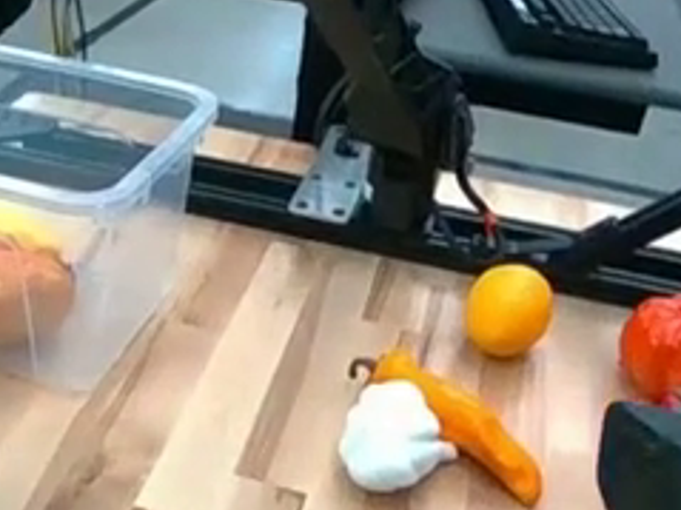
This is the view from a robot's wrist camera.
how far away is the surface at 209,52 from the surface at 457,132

Approximately 276.5 cm

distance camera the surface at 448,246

Approximately 74.9 cm

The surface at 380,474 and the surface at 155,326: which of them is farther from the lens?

The surface at 155,326

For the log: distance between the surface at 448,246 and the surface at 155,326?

Approximately 25.0 cm

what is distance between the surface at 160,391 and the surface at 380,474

Approximately 15.3 cm

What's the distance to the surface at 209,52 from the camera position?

Approximately 334.1 cm

